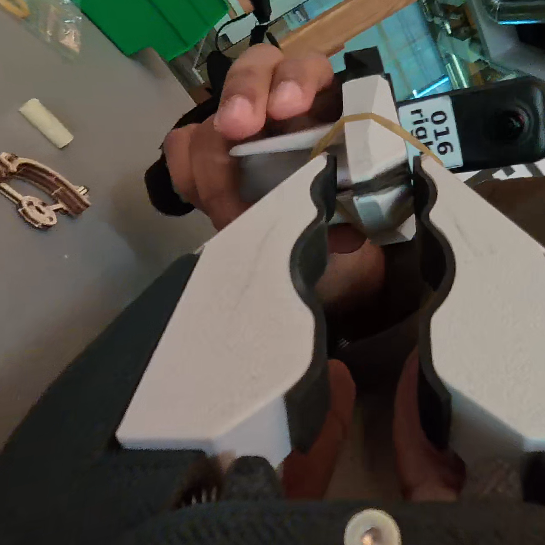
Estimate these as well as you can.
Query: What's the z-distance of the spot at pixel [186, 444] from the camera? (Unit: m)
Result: 0.07 m
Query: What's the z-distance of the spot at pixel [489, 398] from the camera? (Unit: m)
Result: 0.07 m
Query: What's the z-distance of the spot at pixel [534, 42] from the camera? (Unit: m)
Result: 3.63 m
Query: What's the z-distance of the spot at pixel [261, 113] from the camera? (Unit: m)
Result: 0.17 m
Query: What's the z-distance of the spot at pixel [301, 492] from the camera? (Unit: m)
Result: 0.20 m
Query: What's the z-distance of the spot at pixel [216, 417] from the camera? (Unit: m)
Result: 0.07 m
